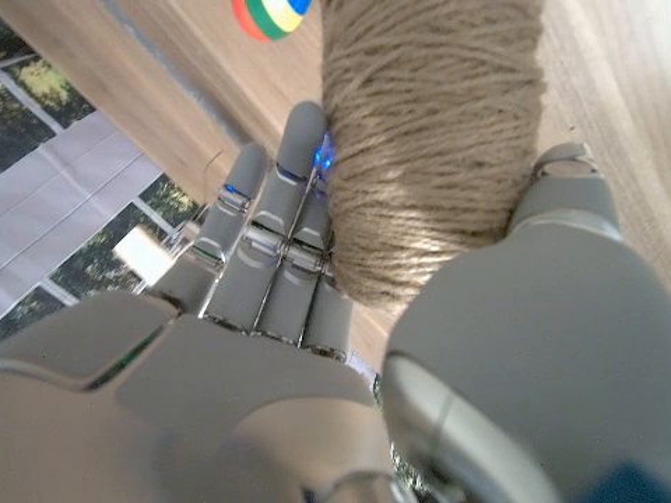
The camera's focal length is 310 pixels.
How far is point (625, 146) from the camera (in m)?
0.245
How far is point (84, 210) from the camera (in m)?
0.562
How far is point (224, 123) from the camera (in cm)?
45.5
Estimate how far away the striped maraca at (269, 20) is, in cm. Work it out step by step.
Actual span ≈ 5.6 cm
Opposite edges: (238, 20), (301, 20)
Apparent span = 301 − 238 = 63 px
Distance = focal length × actual span ÷ apparent span = 310 × 5.6 ÷ 63 = 27.6 cm
